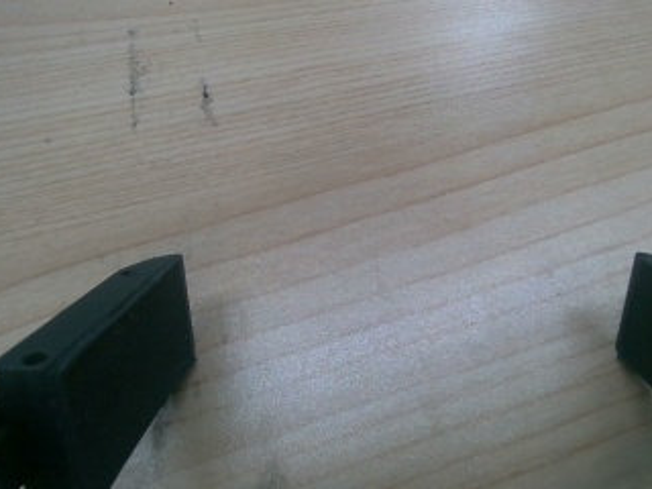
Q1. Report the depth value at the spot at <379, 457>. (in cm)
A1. From the look of it, the spot at <379, 457> is 8.9 cm from the camera.

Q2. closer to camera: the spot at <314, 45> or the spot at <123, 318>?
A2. Looking at the spot at <314, 45> and the spot at <123, 318>, what sits nearer the lens is the spot at <123, 318>.

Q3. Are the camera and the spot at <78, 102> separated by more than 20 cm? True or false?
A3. False.

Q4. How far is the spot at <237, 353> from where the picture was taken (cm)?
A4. The distance from the camera to the spot at <237, 353> is 10.0 cm.

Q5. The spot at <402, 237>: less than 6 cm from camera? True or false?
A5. False.

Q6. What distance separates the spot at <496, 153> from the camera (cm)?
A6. The distance from the camera to the spot at <496, 153> is 11.8 cm.

